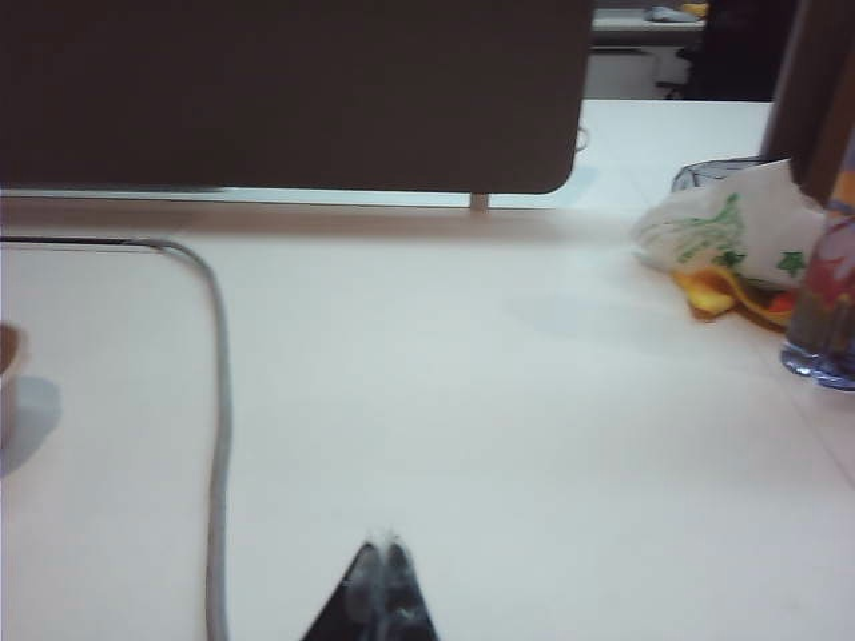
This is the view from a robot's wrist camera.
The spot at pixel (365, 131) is 3.6 inches above the tabletop.
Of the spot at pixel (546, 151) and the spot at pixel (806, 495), the spot at pixel (806, 495) is lower.
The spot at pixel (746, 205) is 3.3 inches above the tabletop.
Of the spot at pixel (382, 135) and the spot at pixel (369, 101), the spot at pixel (382, 135) is lower.
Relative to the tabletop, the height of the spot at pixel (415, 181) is 1.5 inches.
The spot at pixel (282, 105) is 4.6 inches above the tabletop.
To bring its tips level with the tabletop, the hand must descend 6.2 inches.
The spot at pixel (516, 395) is 0.0 inches above the tabletop.
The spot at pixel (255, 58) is 6.3 inches above the tabletop.
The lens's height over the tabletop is 9.3 inches.
